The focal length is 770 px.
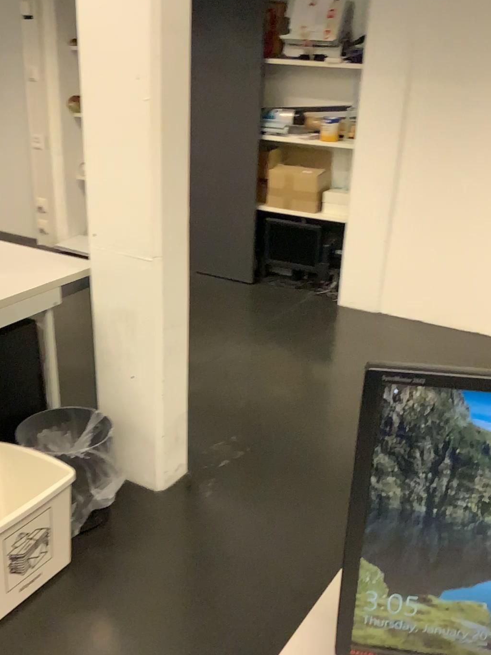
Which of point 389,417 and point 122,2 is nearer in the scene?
point 389,417

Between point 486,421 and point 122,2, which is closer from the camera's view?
point 486,421

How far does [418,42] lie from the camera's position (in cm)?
380

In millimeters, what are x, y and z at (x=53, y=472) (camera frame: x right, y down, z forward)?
(-577, 435, 2282)

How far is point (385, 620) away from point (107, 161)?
1.66 m

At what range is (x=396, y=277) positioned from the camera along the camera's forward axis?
4215mm

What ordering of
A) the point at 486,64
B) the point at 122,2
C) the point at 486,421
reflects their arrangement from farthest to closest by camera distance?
the point at 486,64 → the point at 122,2 → the point at 486,421

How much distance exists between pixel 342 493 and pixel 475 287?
1813 millimetres

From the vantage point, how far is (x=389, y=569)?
84 cm

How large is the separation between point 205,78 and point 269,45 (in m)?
0.42

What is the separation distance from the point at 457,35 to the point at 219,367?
6.29 ft

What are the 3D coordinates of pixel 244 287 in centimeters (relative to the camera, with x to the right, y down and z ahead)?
(0, -24, 468)

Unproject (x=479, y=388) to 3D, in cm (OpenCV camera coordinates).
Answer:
(23, 6, 77)

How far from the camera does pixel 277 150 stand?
4.53m

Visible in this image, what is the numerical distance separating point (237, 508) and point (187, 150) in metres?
2.45

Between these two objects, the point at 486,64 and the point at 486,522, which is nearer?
the point at 486,522

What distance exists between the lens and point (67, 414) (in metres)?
2.46

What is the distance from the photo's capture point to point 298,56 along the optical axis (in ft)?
14.1

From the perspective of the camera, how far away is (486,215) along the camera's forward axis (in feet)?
12.8

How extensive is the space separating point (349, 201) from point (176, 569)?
101 inches

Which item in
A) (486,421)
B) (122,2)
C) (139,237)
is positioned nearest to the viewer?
(486,421)

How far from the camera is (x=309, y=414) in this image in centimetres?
316

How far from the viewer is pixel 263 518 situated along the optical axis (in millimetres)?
2472
